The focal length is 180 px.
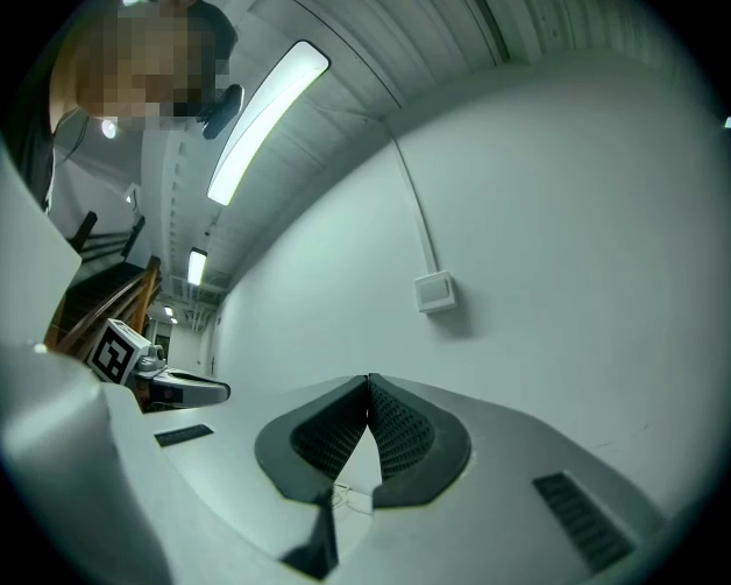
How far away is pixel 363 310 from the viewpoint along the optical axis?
564 mm

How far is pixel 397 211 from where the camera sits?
581mm

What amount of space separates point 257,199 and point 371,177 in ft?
4.177

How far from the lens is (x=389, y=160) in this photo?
0.696 meters

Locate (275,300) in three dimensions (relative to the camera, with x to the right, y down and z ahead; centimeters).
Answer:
(-57.3, 5.0, 104.5)

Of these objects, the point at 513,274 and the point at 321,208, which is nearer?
the point at 513,274

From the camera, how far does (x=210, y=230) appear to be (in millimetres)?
1584

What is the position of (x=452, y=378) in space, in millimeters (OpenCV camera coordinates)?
(194, 194, 349)

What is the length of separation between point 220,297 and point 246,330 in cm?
229.2

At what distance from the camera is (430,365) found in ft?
1.278

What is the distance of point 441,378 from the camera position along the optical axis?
0.364m

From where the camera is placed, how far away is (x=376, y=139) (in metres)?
0.836

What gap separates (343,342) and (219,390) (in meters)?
0.426

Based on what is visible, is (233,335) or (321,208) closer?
(321,208)

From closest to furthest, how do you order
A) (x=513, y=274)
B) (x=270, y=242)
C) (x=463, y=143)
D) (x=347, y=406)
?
(x=347, y=406) → (x=513, y=274) → (x=463, y=143) → (x=270, y=242)

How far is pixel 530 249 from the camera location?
0.982ft

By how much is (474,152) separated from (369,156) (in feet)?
1.919

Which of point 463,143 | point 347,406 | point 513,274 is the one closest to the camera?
point 347,406

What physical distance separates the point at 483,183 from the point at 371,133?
935 millimetres

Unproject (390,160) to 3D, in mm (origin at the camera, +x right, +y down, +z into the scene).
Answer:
(115, -616, 692)

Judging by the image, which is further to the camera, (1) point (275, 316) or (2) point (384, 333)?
(1) point (275, 316)

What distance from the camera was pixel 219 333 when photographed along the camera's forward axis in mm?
2237

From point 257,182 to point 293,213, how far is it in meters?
0.479
